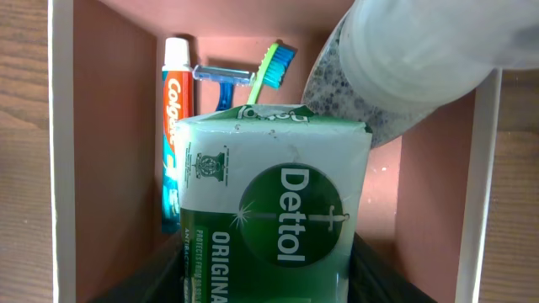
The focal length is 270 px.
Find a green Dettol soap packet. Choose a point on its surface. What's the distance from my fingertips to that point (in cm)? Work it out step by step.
Where the fingertips would meet: at (266, 250), depth ≈ 9.5 cm
Green Dettol soap packet: at (272, 159), depth ≈ 7.0 cm
Ahead = object depth - fingertip depth = 7.0 - 9.5 = -2.5 cm
Right of the fingertips ≈ 0.2 cm
Down from the fingertips ≈ -3.3 cm
Distance = √(ahead² + right² + down²) = √((-2.5)² + 0.2² + (-3.3)²) = 4.1 cm
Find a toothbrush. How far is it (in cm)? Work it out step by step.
Pixel: (280, 55)
Edge pixels: (258, 71), (281, 82)
Span in pixels = √((281 - 258)² + (82 - 71)²) = 25 px
Actual span ≈ 1.7 cm
Depth = focal length × actual span / span in pixels = 270 × 1.7 / 25 = 18.4 cm
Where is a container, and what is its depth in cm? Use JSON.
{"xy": [422, 220], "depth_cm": 15.7}
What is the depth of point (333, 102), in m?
0.099
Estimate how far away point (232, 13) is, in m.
0.162
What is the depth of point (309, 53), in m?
0.195
